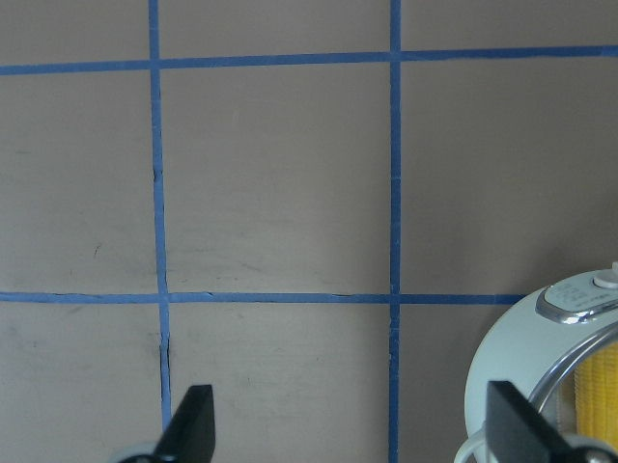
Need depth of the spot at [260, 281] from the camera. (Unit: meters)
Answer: From the viewpoint of this photo, the spot at [260, 281] is 0.46 meters away.
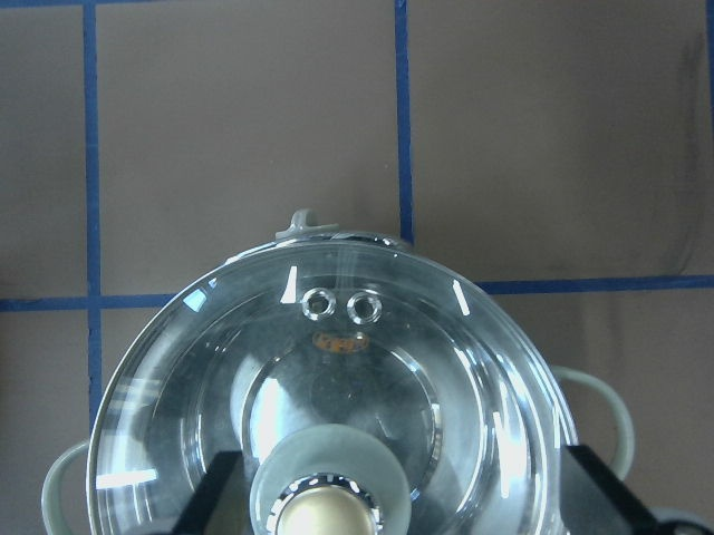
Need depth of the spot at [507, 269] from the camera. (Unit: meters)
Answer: From the viewpoint of this photo, the spot at [507, 269] is 0.39 meters away.
